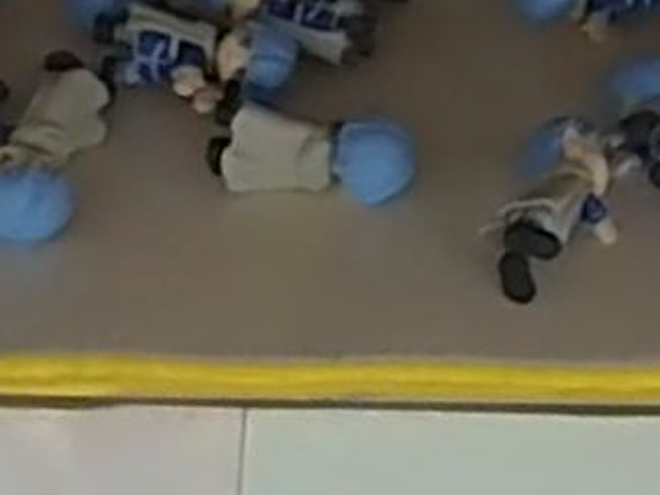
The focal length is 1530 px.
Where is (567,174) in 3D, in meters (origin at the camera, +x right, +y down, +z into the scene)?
(0.070, -0.022, 0.447)

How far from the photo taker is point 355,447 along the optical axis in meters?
0.428

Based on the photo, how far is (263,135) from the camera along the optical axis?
0.466m

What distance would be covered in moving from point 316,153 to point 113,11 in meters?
0.084

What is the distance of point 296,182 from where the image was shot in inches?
18.59

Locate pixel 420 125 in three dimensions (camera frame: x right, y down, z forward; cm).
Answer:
(3.0, -4.0, 49.8)

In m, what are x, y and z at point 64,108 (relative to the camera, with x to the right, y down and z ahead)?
(-0.080, -0.042, 0.474)

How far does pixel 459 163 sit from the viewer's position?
0.487 meters

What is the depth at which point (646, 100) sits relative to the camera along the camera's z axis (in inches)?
18.94

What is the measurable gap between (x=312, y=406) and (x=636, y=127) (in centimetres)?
13.8

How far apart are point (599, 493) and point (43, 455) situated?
0.154 metres

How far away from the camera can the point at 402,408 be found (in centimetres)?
43.4

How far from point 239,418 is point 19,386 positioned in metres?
0.061

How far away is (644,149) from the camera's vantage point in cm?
47.6

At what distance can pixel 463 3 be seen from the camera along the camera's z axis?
0.534 m

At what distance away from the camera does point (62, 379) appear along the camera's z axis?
17.13 inches

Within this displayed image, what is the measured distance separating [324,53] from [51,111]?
0.093 meters
